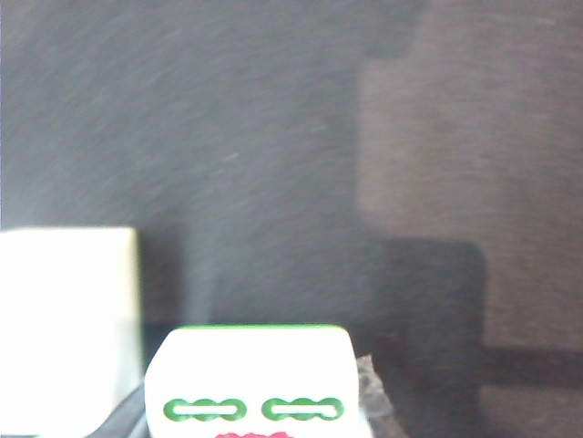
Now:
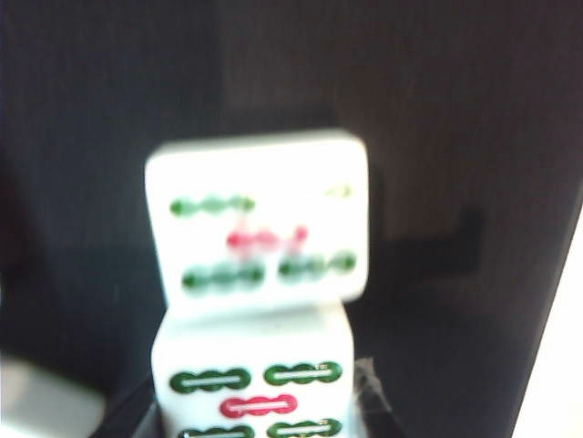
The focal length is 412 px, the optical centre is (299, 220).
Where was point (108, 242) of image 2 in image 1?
hidden
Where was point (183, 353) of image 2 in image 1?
out of view
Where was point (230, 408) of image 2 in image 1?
out of view
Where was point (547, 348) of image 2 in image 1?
out of view
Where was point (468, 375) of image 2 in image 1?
out of view
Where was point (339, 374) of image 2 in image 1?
moved
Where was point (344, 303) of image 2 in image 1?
out of view
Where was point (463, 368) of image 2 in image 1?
out of view
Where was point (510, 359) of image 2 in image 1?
out of view
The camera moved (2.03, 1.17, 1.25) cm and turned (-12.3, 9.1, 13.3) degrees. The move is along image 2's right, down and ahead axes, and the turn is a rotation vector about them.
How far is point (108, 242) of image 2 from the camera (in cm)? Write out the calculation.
Same point in image 1: hidden, so can't triangulate
Depth ≈ 10.9 cm
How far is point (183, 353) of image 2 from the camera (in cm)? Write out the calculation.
Same point in image 1: out of view, so can't triangulate
Depth ≈ 9.1 cm
